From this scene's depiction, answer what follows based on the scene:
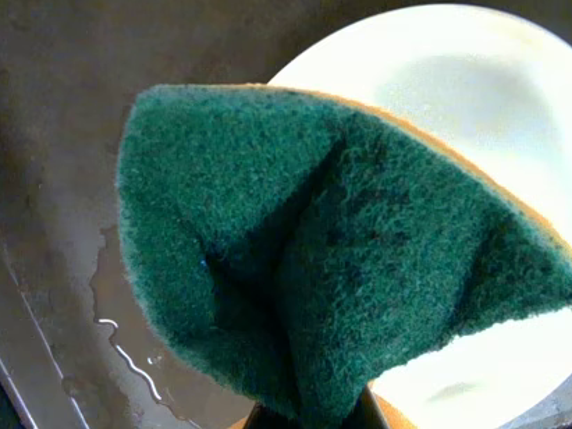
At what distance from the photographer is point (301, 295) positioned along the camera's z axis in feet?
0.24

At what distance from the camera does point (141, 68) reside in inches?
6.78

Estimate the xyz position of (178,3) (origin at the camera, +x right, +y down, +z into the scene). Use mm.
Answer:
(-38, -76, 168)

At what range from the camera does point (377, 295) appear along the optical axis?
6.7cm

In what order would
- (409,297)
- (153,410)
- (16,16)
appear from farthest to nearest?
1. (153,410)
2. (16,16)
3. (409,297)

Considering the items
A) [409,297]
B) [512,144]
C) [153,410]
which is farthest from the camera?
[153,410]

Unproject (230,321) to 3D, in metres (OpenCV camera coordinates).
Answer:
(-0.009, 0.018, 0.077)

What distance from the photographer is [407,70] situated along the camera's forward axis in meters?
0.18

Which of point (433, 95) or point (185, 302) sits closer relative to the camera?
point (185, 302)

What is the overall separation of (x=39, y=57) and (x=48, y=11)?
1.6 centimetres

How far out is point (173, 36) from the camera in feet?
0.56

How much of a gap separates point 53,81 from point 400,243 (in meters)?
0.15

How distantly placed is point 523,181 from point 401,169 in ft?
0.51

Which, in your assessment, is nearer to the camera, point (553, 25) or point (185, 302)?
point (185, 302)

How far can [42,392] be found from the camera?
193mm

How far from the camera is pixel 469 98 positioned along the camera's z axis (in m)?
0.18

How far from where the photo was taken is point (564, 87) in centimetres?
18.1

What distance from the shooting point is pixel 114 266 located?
0.19 meters

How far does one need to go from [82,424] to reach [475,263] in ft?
0.66

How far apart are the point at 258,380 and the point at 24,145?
14.9 centimetres

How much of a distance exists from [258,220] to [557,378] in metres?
0.22

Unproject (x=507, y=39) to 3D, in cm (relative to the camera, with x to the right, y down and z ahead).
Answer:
(9.0, -7.1, 17.7)

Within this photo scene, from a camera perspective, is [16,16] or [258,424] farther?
[16,16]
